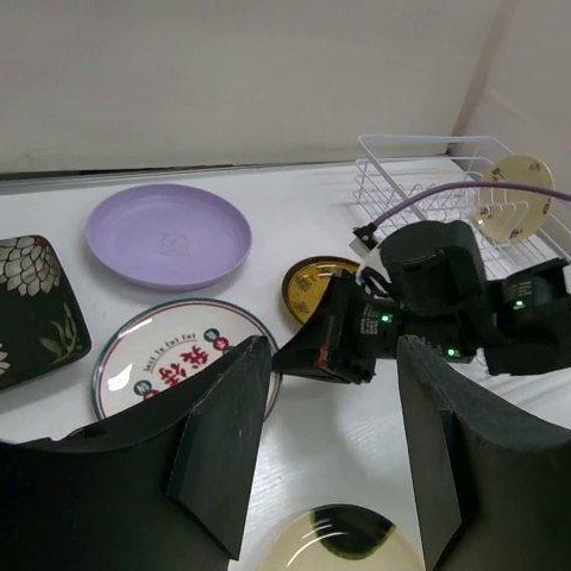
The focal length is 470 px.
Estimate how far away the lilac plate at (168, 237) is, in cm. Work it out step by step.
True span ≈ 19.7 cm
Edge pixels: (86, 226), (250, 246)
Apparent span = sqrt((250 - 86)^2 + (246 - 226)^2) = 165 px
Distance = focal length * true span / apparent span = 470 * 19.7 / 165 = 56.1 cm
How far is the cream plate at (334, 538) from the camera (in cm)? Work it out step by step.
True span ≈ 11.5 cm
Edge pixels: (277, 537), (407, 537)
Apparent span = 407 - 277 = 130 px
Distance = focal length * true span / apparent span = 470 * 11.5 / 130 = 41.6 cm
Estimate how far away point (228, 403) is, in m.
0.099
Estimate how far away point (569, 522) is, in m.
0.041
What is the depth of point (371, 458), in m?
0.468
